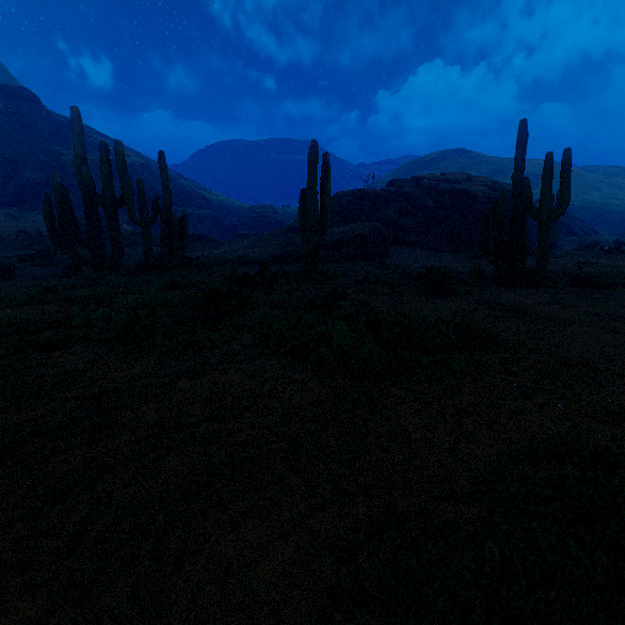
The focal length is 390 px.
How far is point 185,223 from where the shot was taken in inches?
542

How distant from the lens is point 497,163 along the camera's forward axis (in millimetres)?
75724

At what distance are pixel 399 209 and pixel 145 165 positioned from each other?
1560 inches

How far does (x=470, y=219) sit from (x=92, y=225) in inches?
665

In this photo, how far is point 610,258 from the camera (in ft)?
47.9

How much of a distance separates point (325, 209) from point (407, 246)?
34.2 feet

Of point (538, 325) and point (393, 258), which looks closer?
point (538, 325)

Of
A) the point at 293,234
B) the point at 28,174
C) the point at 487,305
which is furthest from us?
the point at 28,174

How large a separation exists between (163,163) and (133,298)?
7.09 m

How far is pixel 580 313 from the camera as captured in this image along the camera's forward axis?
19.6 ft

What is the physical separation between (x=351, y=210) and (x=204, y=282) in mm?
14130

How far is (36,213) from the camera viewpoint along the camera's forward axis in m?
36.6

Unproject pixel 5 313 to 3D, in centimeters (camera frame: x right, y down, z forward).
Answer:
(-496, 0, 682)

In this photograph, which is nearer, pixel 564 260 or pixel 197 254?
pixel 564 260

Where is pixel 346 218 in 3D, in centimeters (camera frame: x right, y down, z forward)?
(201, -552, 2286)

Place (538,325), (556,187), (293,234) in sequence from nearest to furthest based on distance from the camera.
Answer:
1. (538,325)
2. (293,234)
3. (556,187)

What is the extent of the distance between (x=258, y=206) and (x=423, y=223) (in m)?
32.8

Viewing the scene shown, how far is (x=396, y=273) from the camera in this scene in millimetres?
10520

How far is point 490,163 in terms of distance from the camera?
76.2 m

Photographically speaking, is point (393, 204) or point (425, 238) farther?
point (393, 204)

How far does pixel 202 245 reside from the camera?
25.7 meters

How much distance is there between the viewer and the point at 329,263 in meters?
15.1

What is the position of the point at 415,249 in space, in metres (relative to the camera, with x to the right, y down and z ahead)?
(5.14, -3.16, 19.24)
